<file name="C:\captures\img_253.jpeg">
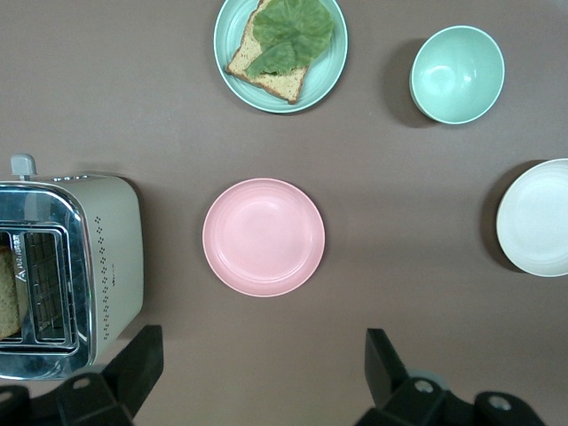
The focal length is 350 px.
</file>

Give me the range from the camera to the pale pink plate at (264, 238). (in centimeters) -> 57.6 centimeters.
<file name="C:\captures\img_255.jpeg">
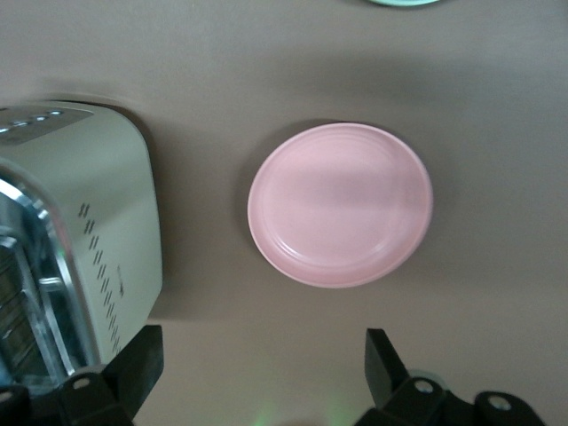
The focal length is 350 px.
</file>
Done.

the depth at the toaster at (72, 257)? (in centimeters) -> 22.7 centimeters.
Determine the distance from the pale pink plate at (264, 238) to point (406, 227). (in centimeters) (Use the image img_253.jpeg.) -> 24.0 centimeters.
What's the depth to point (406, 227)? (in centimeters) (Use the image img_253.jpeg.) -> 58.0 centimeters.
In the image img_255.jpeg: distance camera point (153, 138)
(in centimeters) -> 36.3 centimeters.
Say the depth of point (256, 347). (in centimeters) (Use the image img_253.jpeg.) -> 61.5 centimeters.
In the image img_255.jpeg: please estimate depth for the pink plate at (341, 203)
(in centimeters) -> 39.0 centimeters.
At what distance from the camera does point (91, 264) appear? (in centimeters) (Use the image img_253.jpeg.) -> 41.1 centimeters.
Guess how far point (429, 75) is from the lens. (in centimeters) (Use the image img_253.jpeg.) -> 52.7 centimeters.
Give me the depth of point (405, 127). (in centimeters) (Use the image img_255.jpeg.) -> 35.6 centimeters.
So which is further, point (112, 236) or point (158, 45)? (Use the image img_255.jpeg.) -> Point (158, 45).
